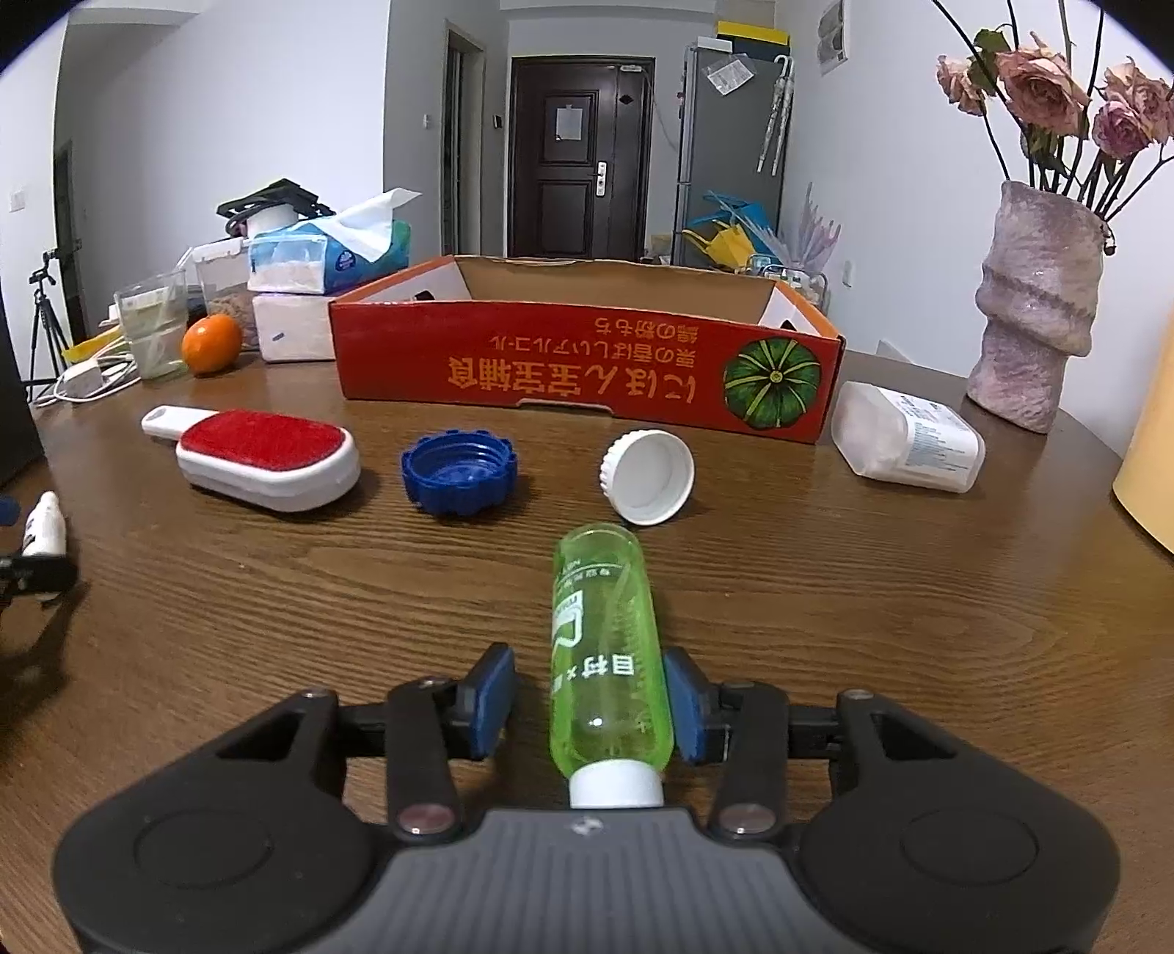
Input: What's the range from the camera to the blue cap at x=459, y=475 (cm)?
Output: Approximately 24.2 cm.
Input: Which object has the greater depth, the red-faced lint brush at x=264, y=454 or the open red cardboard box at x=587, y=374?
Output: The open red cardboard box, it's more distant.
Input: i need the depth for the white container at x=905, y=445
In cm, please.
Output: Roughly 26.1 cm from the viewpoint.
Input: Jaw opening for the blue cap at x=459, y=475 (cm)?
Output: 5.1 cm wide.
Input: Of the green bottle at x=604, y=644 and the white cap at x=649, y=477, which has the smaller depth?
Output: That would be the green bottle.
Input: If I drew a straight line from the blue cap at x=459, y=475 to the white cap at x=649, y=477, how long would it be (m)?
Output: Roughly 0.085 m.
